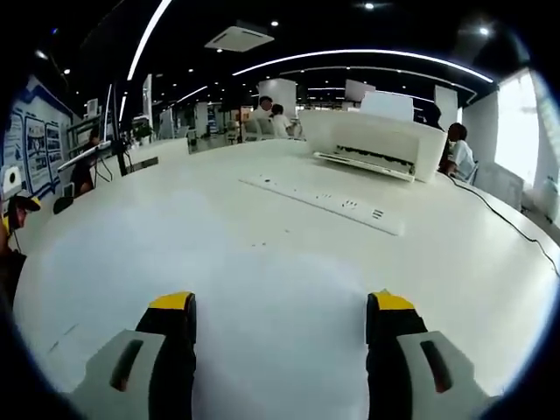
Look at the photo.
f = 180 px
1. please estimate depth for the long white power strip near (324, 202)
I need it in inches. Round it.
10
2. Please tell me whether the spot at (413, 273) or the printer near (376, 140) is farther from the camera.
printer near (376, 140)
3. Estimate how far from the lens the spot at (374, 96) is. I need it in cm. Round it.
57
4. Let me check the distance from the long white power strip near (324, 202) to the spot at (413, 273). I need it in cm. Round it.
15
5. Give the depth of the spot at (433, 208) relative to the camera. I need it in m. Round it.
0.24
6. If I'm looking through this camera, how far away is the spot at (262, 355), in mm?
80
